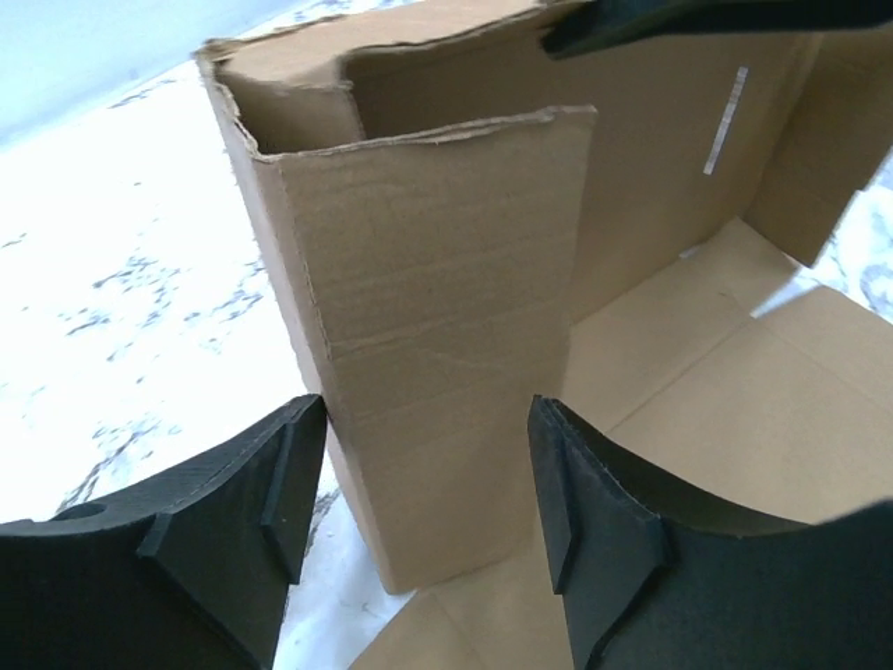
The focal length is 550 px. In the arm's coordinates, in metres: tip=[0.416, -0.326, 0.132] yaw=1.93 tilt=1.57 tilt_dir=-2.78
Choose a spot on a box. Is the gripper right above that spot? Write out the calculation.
Box: at (448, 210)
Going straight down, the gripper lands at: (426, 411)
Error right in the picture ≈ 0.002 m
Error up in the picture ≈ 0.006 m
Picture right, in the arm's axes = (cos(yaw), sin(yaw)) = (cos(1.93), sin(1.93)) = (-0.352, 0.936)
Picture up, in the arm's axes = (-sin(yaw), cos(yaw)) = (-0.936, -0.352)
Move = error right × picture right + error up × picture up = 0.002 × (-0.352, 0.936) + 0.006 × (-0.936, -0.352) = (-0.006, 0.000) m
Goal = tip + move = (0.416, -0.326) + (-0.006, 0.000) = (0.410, -0.326) m
Length of the move = √((-0.006)² + 0.000²) = 0.006 m
Lined up (within 0.02 m)? 0.006 < 0.02, so yes
